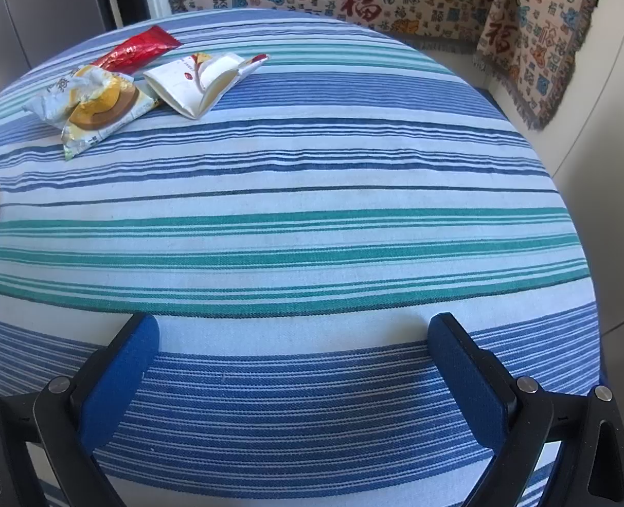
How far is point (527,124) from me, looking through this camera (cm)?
Roughly 66.5 cm.
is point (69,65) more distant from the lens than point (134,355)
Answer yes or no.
Yes.
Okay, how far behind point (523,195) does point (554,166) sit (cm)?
Roughly 44.5 cm.
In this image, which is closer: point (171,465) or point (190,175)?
Point (171,465).
